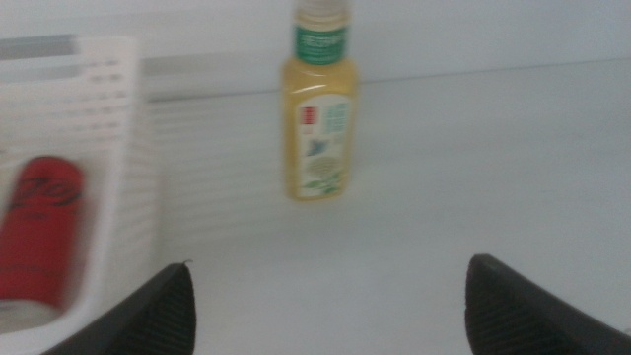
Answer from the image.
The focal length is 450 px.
The axial distance from the jaws to the tall yellow tea bottle is 25 cm.
To be in line with the red can, the fingertips should slide 20 cm left.
Along the gripper's pointing direction, the red can lies ahead of the fingertips by 18 cm.
